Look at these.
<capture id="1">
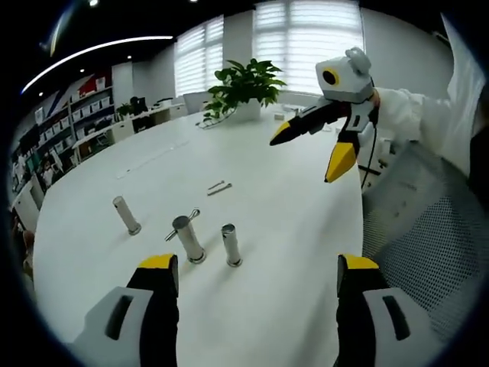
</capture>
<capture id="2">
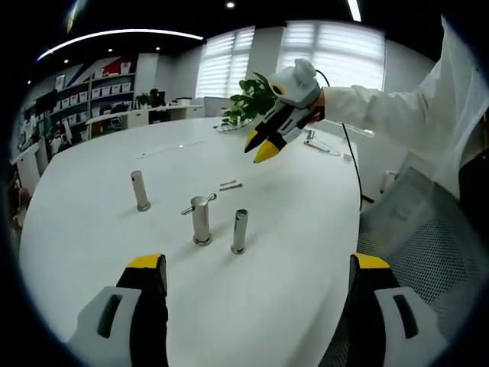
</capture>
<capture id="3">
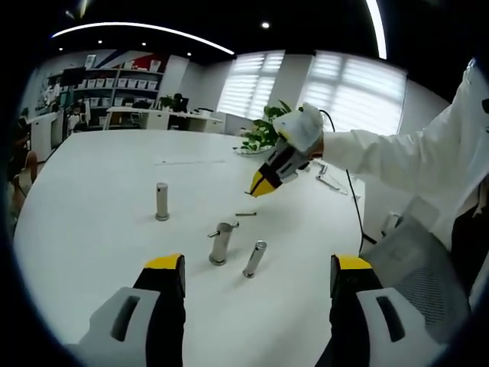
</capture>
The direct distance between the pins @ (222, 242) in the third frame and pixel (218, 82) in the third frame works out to 495.8 centimetres.
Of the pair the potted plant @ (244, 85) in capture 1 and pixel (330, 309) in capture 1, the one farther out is the potted plant @ (244, 85) in capture 1.
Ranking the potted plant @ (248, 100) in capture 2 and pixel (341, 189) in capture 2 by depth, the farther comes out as the potted plant @ (248, 100) in capture 2.
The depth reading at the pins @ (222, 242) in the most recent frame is 19.4 centimetres.
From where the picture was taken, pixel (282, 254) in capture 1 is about 19.2 centimetres away.
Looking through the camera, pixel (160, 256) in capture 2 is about 8.9 centimetres away.
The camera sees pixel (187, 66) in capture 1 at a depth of 278.6 centimetres.
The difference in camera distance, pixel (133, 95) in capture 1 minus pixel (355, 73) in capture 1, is 319.1 centimetres.
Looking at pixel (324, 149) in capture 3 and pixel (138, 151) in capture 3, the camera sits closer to pixel (324, 149) in capture 3.
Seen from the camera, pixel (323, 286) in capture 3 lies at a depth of 21.5 centimetres.
